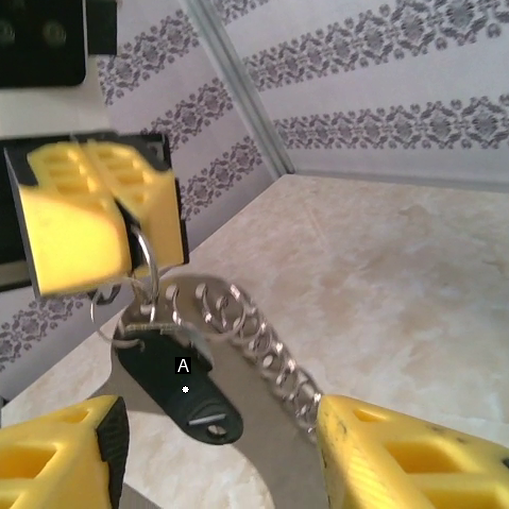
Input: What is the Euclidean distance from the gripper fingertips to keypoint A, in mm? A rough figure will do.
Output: about 31 millimeters
